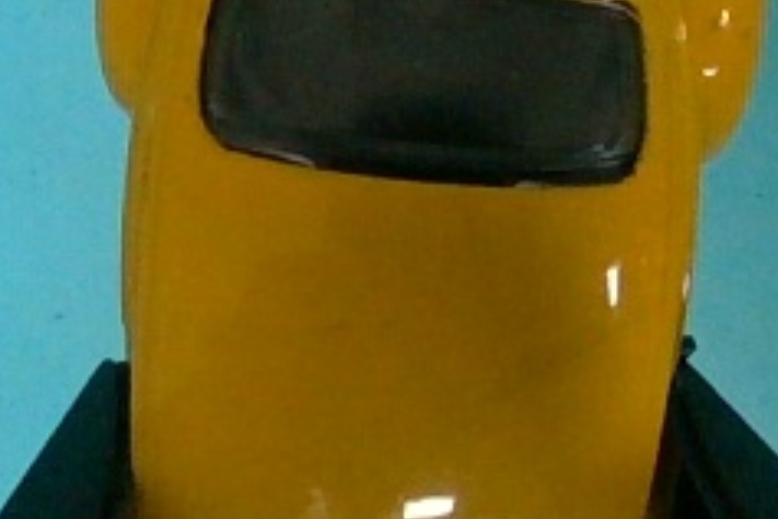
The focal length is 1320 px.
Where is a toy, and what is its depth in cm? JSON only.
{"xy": [431, 251], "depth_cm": 7.9}
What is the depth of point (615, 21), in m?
0.08
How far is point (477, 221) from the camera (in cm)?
7.9
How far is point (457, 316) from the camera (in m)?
0.08
